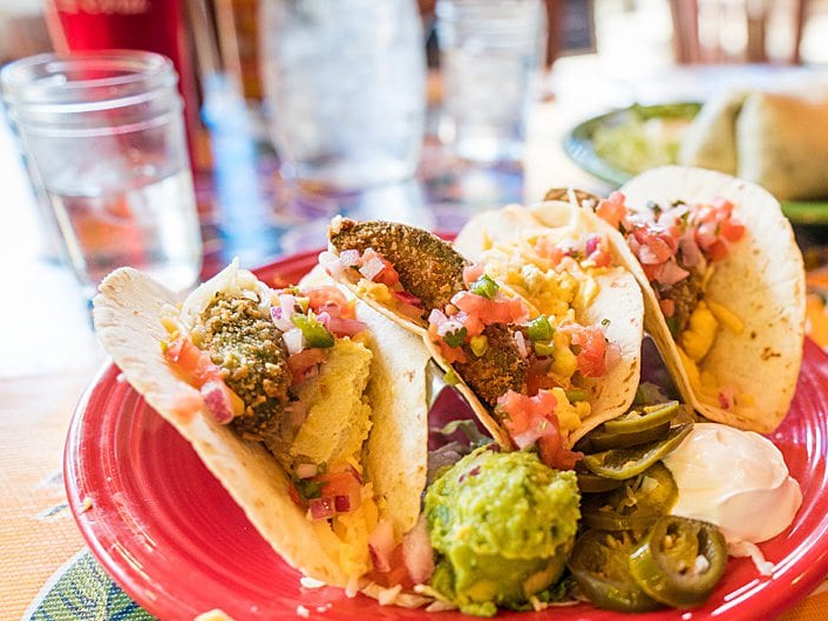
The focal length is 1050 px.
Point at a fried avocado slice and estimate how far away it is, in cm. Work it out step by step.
Position in the image: (438, 291)
Endpoints: (341, 218), (523, 390)
Span in pixels = sqrt((523 - 341)^2 + (390 - 218)^2) = 250 px
True span ≈ 9.1 cm
Depth = focal length * true span / span in pixels = 1050 * 9.1 / 250 = 38.2 cm
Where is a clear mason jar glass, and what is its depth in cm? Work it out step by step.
Position in the image: (110, 158)
Endpoints: (55, 54), (171, 287)
Span in pixels = sqrt((171 - 55)^2 + (287 - 54)^2) = 260 px
True span ≈ 13.1 cm
Depth = focal length * true span / span in pixels = 1050 * 13.1 / 260 = 52.9 cm
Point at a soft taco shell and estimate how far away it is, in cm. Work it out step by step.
Position in the image: (251, 459)
Endpoints: (94, 313), (416, 510)
Span in pixels = sqrt((416 - 94)^2 + (510 - 313)^2) = 377 px
True span ≈ 12.2 cm
Depth = focal length * true span / span in pixels = 1050 * 12.2 / 377 = 34.0 cm
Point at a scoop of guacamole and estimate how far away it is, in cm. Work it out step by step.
Position in the image: (500, 529)
Endpoints: (461, 609), (535, 456)
Span in pixels = sqrt((535 - 461)^2 + (609 - 456)^2) = 170 px
True span ≈ 5.2 cm
Depth = focal length * true span / span in pixels = 1050 * 5.2 / 170 = 32.1 cm
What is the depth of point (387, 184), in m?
0.660
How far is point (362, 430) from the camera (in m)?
0.363
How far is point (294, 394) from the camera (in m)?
0.361
